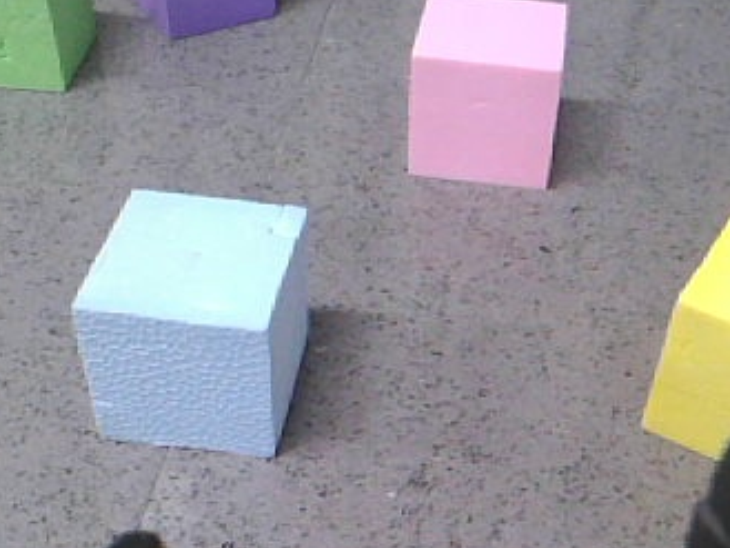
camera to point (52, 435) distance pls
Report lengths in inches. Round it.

14 in

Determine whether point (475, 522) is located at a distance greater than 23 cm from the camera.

yes

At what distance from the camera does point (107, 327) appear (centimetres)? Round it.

33 cm

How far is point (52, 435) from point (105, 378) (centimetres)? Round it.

4 cm

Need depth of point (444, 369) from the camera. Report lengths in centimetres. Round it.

39 cm

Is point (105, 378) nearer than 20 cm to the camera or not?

no

